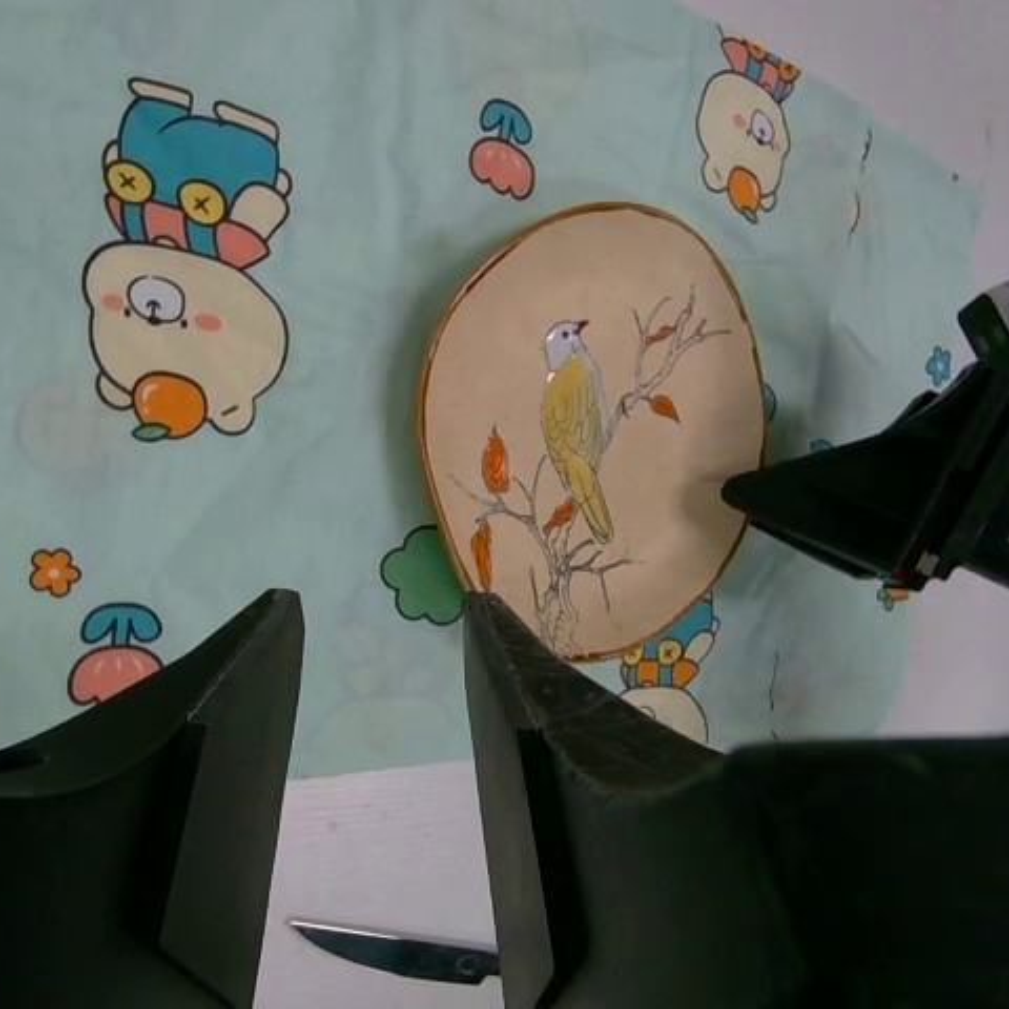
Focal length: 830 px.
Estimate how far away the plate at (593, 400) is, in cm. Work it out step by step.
Physical size ≈ 19.3 cm
Opposite edges: (552, 218), (637, 641)
Size in pixels = sqrt((637 - 552)^2 + (641 - 218)^2) = 431 px
Depth = focal length * physical size / size in pixels = 830 * 19.3 / 431 = 37.2 cm
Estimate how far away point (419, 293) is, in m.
0.329
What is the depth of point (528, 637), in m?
0.117
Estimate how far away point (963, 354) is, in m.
0.532
